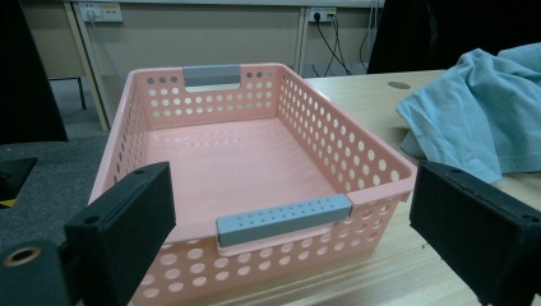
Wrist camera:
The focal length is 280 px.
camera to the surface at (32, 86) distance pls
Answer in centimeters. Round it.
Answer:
106 centimeters.
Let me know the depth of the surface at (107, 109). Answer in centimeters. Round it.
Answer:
158 centimeters.
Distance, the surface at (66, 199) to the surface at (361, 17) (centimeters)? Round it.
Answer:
189 centimeters.
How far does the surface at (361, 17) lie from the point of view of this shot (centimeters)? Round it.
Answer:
176 centimeters.
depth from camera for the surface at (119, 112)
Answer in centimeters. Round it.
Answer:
25 centimeters.
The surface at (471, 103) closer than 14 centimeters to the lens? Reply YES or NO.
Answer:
NO.
